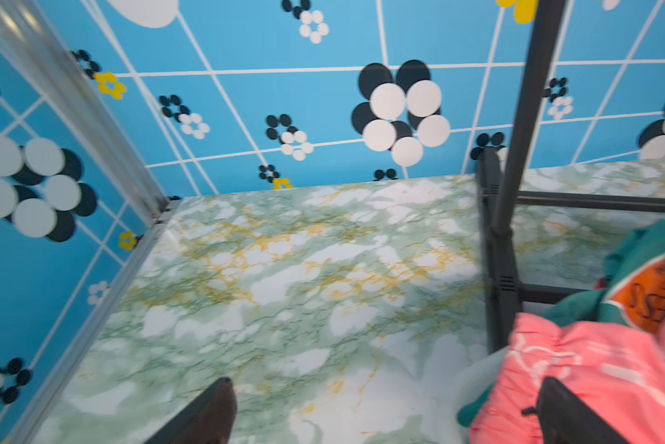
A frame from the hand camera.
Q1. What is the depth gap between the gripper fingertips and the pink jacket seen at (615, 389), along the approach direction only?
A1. 37 mm

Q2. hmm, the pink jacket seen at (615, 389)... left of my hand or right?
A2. Right

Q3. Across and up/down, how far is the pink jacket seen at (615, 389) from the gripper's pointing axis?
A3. Right by 115 mm / down by 49 mm

